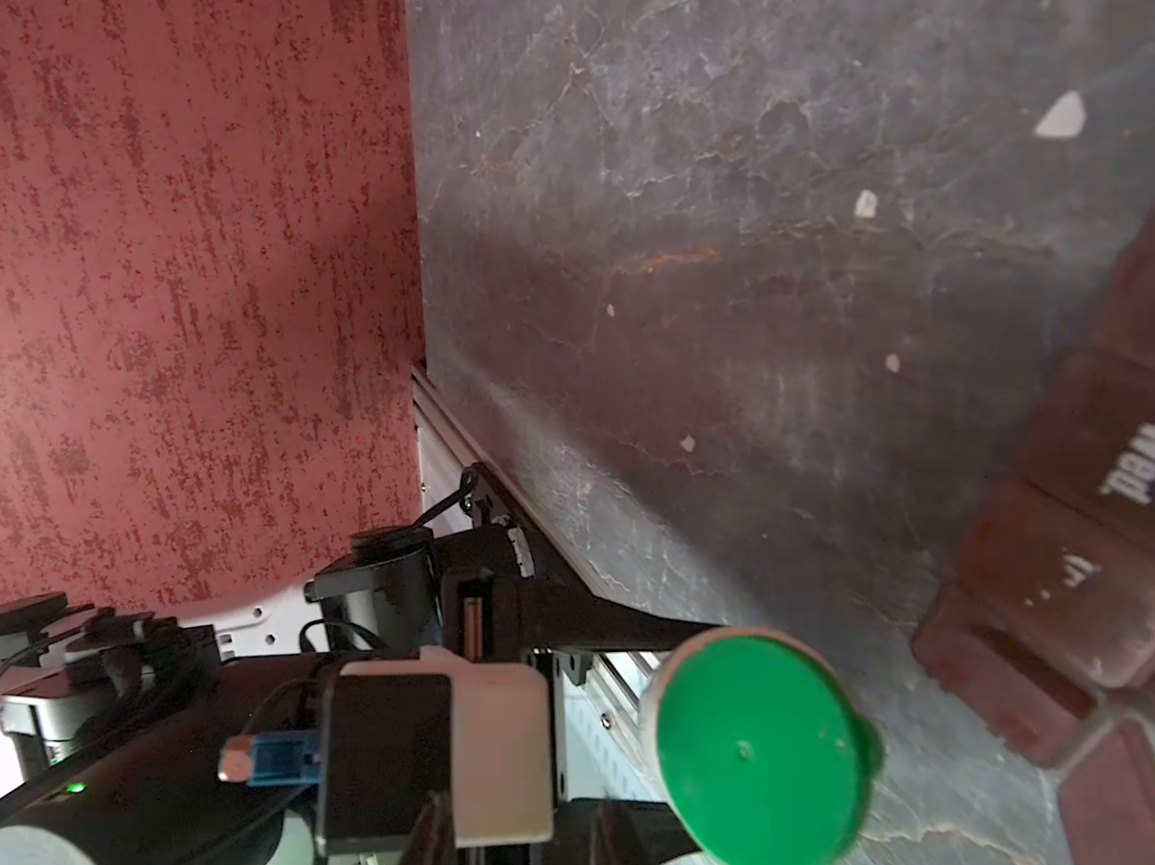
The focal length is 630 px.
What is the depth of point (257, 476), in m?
0.691
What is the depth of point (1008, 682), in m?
0.150
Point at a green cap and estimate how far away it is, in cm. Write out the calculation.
Position in the image: (768, 753)
Opposite edges: (724, 863), (797, 647)
Apparent size = √((797 - 724)² + (863 - 647)²) = 228 px
Real size ≈ 4.0 cm
Distance = focal length × real size / apparent size = 630 × 4.0 / 228 = 11.1 cm
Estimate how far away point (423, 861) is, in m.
0.080
